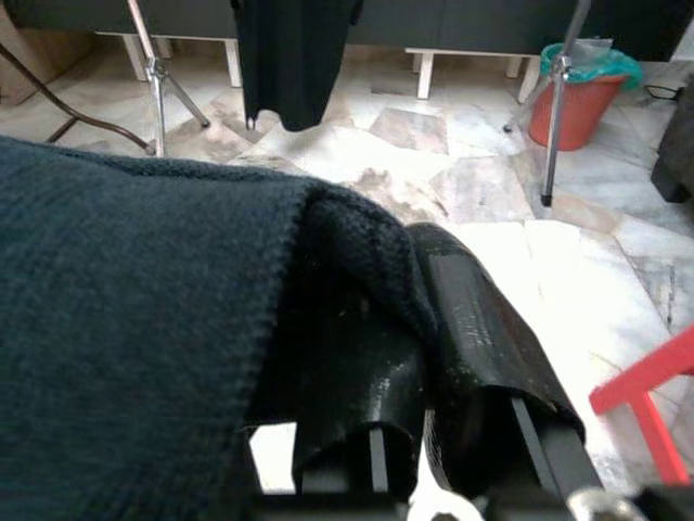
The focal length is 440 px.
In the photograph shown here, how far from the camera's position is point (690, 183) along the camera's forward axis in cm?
108.3

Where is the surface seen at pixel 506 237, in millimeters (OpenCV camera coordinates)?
(393, -47, 1076)

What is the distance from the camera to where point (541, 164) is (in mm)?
1301

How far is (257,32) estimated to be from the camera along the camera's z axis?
3.293 feet

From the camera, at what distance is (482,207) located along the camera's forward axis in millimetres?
1152

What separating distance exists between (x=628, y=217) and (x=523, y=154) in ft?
1.145

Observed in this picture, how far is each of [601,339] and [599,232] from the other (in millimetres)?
331

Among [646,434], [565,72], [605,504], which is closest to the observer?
[605,504]

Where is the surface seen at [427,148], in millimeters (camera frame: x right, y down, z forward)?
(250, -333, 1354)

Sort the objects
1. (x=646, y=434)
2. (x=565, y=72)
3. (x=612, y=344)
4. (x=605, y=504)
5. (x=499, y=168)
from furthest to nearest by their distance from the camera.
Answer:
(x=499, y=168)
(x=565, y=72)
(x=612, y=344)
(x=646, y=434)
(x=605, y=504)

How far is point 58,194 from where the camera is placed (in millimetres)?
60

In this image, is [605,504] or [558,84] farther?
[558,84]

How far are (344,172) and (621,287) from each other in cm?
75.3

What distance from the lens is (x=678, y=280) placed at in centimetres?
98.6

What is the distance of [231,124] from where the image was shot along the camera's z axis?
1.451 meters

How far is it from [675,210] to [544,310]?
56.1 centimetres

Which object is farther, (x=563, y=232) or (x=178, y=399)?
(x=563, y=232)

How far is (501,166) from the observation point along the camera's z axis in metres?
1.291

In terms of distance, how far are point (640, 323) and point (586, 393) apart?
0.756ft

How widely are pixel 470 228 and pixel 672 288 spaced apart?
459 millimetres

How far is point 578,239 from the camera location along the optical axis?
107.3 cm

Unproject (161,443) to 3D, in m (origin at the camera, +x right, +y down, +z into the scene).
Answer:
(-0.027, 0.027, 0.063)

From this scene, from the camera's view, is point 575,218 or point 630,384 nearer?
point 630,384
